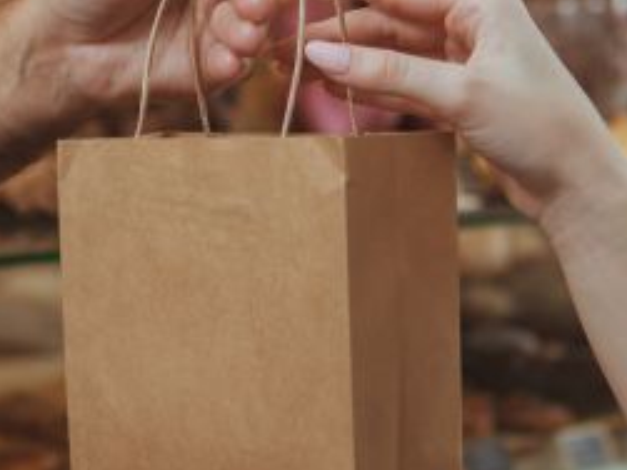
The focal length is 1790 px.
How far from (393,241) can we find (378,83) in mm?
97

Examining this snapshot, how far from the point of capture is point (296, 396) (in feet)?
3.31

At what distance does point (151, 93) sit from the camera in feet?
4.24

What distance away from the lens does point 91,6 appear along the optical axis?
127 cm

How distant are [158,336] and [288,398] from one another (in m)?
0.09

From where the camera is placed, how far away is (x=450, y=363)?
3.58 feet

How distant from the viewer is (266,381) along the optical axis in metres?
1.02

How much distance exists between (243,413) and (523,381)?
1.54m

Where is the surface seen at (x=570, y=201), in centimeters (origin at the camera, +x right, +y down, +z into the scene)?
(15, -2, 109)

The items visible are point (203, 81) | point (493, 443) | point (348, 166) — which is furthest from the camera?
point (493, 443)

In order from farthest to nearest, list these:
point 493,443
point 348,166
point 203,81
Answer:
point 493,443
point 203,81
point 348,166

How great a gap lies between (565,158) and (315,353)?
7.9 inches

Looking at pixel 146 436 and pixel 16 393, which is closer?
pixel 146 436

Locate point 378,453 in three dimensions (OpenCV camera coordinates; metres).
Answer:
(0.04, 0.12, 1.02)

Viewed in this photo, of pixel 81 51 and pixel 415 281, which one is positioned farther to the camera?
pixel 81 51

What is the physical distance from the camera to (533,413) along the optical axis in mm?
2391

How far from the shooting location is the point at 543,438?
2348 mm

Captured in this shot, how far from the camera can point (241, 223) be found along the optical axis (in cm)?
101

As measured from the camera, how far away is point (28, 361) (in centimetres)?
280

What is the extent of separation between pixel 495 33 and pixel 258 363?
9.3 inches

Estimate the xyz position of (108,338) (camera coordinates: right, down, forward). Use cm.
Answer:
(-12, 6, 107)

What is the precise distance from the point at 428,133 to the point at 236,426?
0.21 meters

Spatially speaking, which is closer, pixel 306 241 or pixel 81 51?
pixel 306 241
